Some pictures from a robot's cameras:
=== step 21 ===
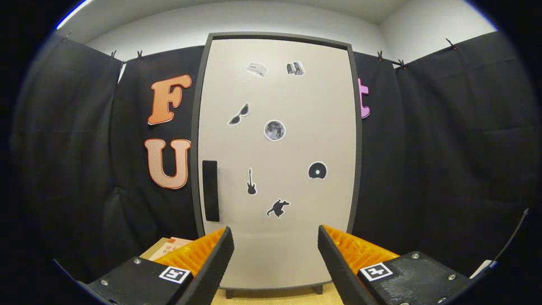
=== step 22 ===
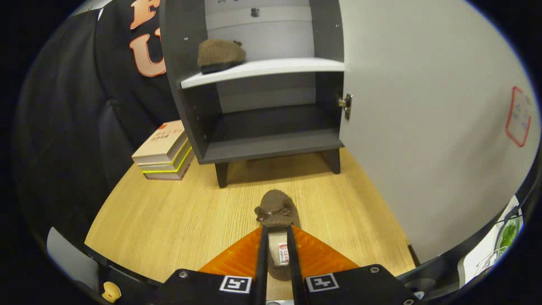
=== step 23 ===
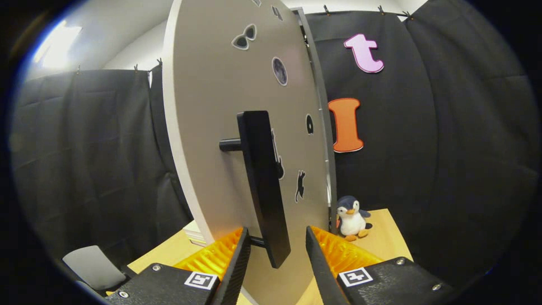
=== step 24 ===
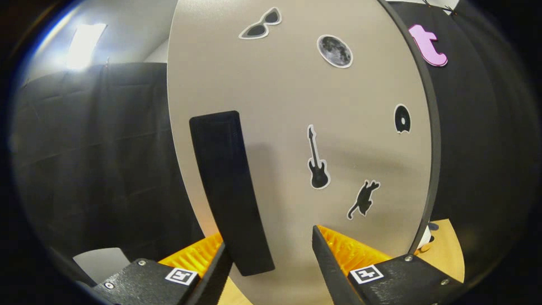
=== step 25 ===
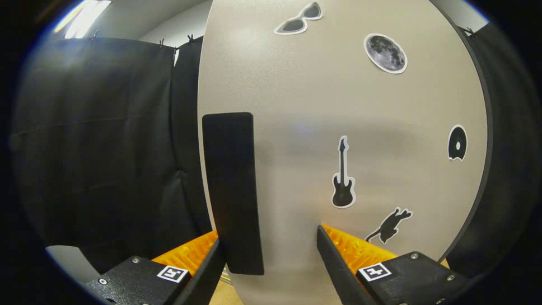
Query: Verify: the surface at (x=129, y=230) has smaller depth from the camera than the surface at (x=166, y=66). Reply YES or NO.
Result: YES
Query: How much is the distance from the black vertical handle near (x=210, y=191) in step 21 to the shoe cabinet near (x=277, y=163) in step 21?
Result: 147 millimetres
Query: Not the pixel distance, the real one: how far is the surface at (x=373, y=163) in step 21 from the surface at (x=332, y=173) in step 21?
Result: 743 millimetres
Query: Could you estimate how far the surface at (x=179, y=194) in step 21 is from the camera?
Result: 876 millimetres
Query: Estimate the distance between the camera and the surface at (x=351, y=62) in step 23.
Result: 739 millimetres
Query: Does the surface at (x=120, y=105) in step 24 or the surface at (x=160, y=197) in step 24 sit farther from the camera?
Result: the surface at (x=160, y=197) in step 24
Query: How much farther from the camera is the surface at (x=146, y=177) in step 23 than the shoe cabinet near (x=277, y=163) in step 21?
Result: 681 millimetres
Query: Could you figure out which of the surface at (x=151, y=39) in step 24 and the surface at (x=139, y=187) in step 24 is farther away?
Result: the surface at (x=151, y=39) in step 24
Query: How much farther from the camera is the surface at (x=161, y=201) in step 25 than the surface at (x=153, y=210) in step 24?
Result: 236 millimetres
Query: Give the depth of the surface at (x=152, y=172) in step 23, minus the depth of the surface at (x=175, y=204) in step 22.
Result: 656 millimetres
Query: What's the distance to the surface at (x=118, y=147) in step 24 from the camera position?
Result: 550 millimetres
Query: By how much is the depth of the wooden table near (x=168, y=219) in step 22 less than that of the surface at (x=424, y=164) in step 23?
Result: 297 millimetres
